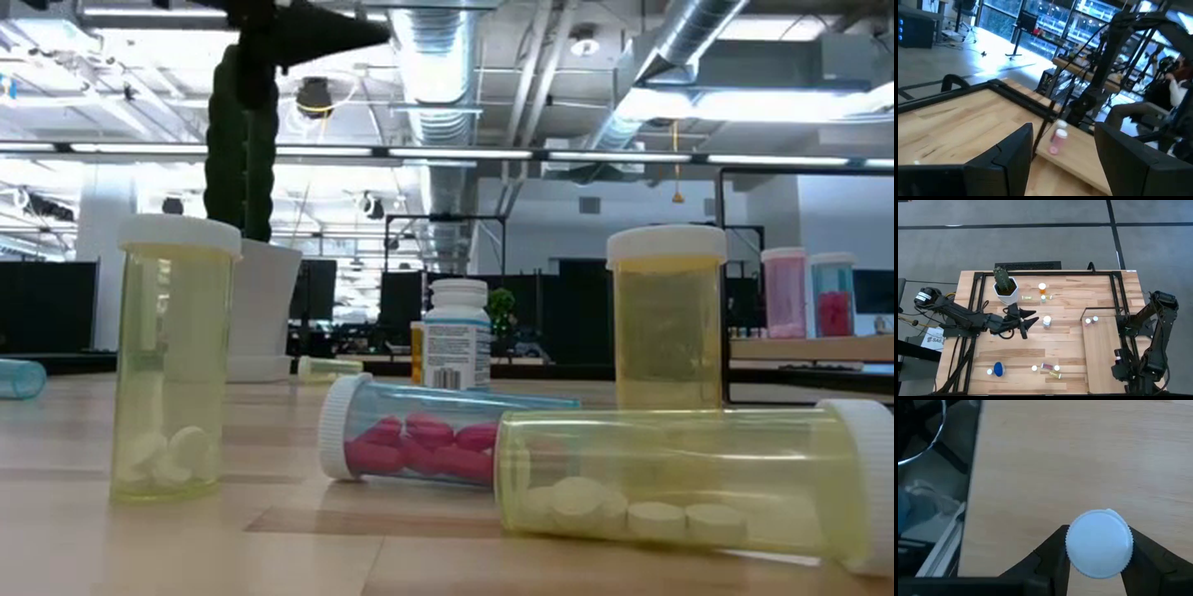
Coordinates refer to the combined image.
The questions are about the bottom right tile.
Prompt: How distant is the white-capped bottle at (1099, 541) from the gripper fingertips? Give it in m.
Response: 0.027 m.

